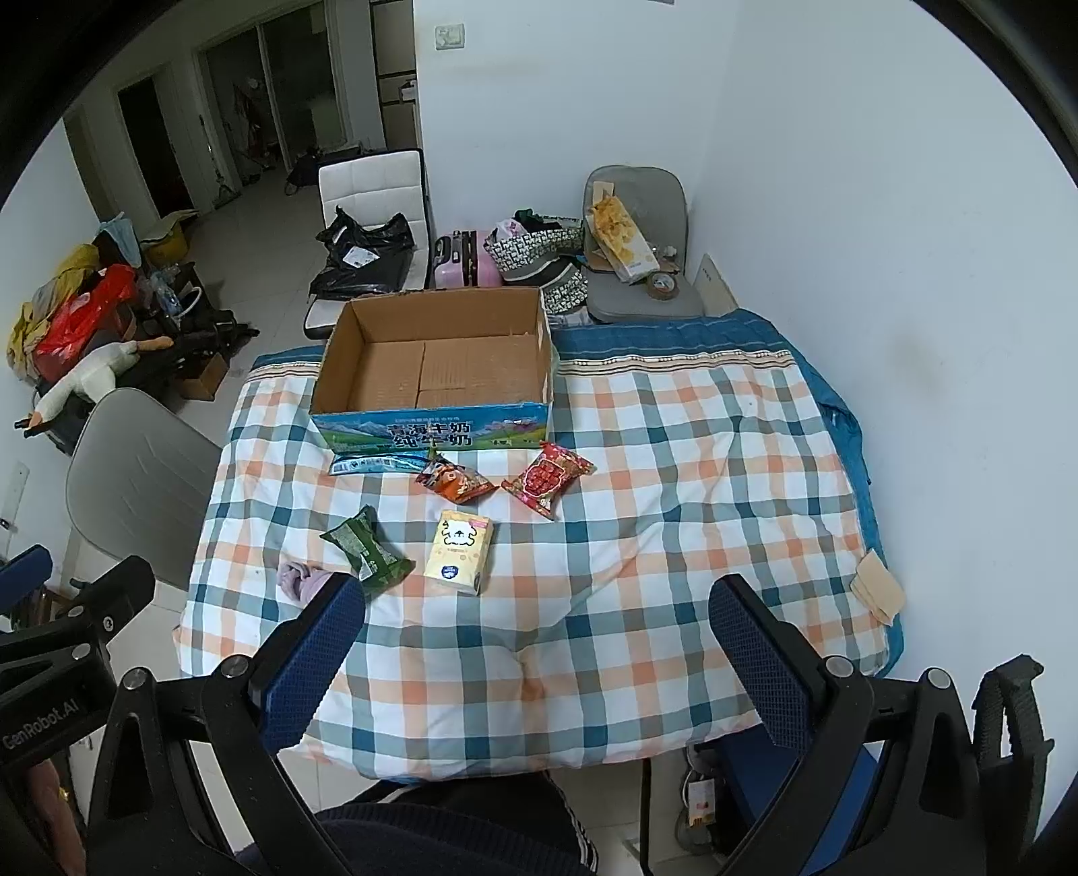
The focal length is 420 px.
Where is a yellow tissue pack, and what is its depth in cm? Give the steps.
Pixel: (459, 550)
Edge pixels: (432, 543), (487, 558)
Apparent size = sqrt((487 - 432)**2 + (558 - 543)**2) = 57 px
Actual size ~ 7.0 cm
Distance = focal length * actual size / apparent size = 420 * 7.0 / 57 = 51.6 cm
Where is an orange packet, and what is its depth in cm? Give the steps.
Pixel: (459, 480)
Edge pixels: (425, 466), (480, 496)
Apparent size = sqrt((480 - 425)**2 + (496 - 466)**2) = 63 px
Actual size ~ 8.7 cm
Distance = focal length * actual size / apparent size = 420 * 8.7 / 63 = 58.0 cm
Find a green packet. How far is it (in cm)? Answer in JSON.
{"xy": [367, 550], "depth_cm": 46.5}
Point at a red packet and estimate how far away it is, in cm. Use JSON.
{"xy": [548, 475], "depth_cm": 56.4}
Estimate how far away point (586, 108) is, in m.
0.98
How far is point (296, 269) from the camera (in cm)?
206.2
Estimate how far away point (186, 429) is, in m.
0.75
